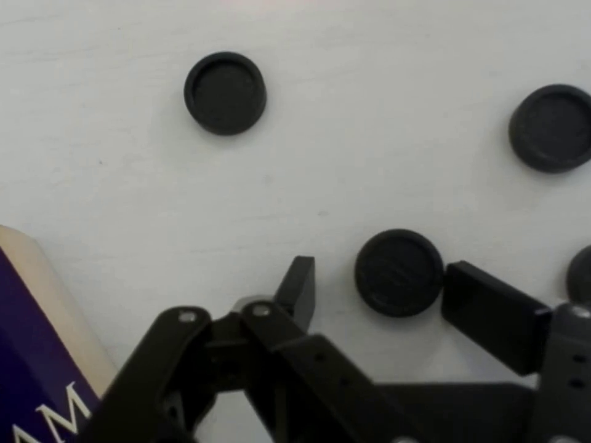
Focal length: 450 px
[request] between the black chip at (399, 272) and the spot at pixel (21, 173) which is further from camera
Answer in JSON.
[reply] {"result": "spot at pixel (21, 173)"}
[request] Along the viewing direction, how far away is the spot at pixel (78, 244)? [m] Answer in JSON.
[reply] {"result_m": 0.178}
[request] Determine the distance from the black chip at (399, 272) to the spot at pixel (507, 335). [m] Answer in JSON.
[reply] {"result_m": 0.052}
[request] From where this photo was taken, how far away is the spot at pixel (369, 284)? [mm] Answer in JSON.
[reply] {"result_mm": 160}
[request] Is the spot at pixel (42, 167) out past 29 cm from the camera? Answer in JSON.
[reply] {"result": false}
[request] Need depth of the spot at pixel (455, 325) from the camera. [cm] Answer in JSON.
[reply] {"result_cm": 15.7}
